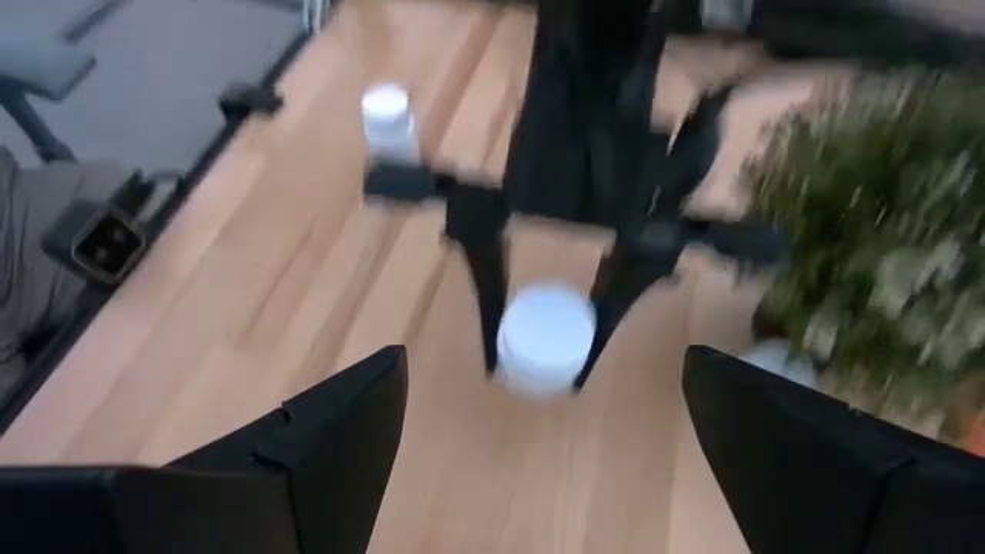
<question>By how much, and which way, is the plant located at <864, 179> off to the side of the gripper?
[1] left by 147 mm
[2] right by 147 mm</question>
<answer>[2] right by 147 mm</answer>
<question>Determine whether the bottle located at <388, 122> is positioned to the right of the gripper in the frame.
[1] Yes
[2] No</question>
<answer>[2] No</answer>
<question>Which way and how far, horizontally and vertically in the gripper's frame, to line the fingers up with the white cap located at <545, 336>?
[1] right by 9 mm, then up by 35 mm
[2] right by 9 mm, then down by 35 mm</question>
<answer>[2] right by 9 mm, then down by 35 mm</answer>
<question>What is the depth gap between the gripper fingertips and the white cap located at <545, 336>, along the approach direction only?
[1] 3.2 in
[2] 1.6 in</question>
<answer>[1] 3.2 in</answer>
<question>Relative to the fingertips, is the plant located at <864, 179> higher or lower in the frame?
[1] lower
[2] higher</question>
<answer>[2] higher</answer>
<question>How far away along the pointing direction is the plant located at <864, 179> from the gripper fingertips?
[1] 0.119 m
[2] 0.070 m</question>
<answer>[1] 0.119 m</answer>
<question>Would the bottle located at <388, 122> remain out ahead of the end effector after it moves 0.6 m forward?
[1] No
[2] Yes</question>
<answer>[1] No</answer>
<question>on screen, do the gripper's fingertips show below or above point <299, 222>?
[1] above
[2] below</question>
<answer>[2] below</answer>
